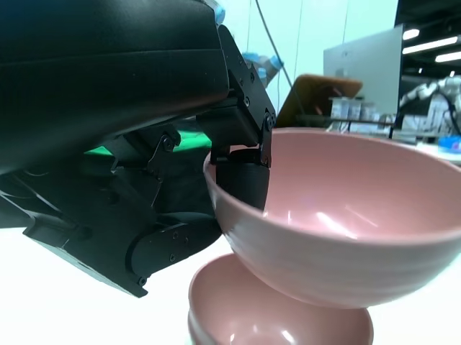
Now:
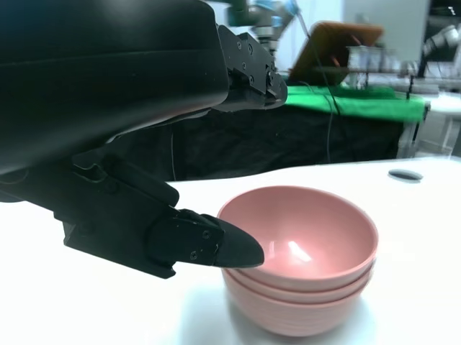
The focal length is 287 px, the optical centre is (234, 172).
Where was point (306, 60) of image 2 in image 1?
[290, 109]
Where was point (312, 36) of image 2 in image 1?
[295, 87]
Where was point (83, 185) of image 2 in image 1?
on the gripper
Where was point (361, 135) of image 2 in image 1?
hidden
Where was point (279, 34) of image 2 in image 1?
[266, 85]
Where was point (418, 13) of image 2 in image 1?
[392, 71]
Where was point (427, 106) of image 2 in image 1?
hidden
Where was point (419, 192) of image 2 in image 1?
hidden
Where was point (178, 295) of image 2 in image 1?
out of view
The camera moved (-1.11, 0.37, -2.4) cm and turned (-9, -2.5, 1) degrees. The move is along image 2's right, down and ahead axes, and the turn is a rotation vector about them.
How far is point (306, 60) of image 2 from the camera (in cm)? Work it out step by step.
Same point in image 1: (290, 109)
Lens distortion: small
Without the rotation = (290, 109) rotated by (9, 2.5, -1) degrees = (305, 58)
Shift in y = 58 - 60 = -2 px, too small to triangulate
Estimated depth: about 104.8 cm
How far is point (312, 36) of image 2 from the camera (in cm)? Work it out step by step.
Same point in image 1: (295, 87)
Lens distortion: small
Without the rotation = (295, 87) rotated by (9, 2.5, -1) degrees = (311, 33)
Shift in y = 33 - 36 = -3 px, too small to triangulate
Estimated depth: about 95.4 cm
